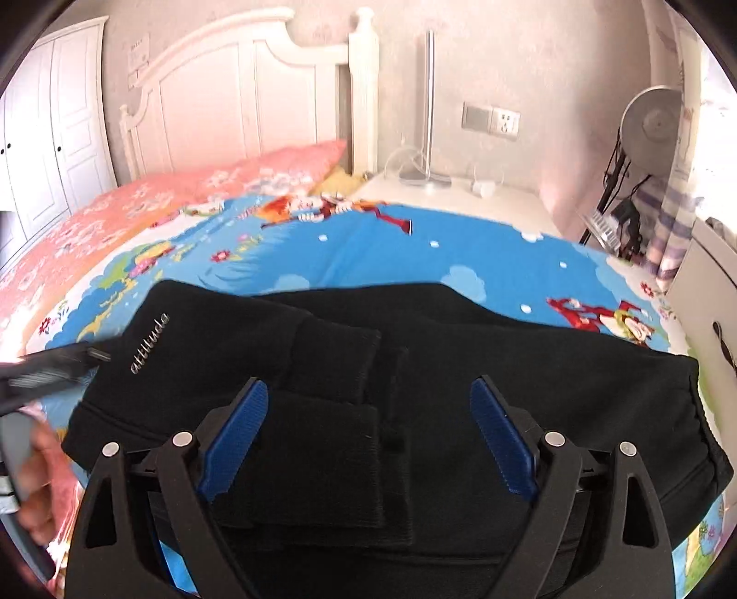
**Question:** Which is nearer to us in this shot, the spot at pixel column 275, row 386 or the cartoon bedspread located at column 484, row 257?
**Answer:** spot at pixel column 275, row 386

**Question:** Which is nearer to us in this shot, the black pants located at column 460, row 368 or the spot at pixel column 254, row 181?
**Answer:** black pants located at column 460, row 368

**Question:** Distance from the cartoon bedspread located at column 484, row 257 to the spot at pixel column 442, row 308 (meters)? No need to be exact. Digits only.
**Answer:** 0.17

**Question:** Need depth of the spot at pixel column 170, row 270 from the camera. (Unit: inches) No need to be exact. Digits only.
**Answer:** 15

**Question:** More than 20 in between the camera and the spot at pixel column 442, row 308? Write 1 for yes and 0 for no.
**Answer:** 0

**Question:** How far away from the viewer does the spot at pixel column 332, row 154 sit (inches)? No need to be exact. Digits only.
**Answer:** 30

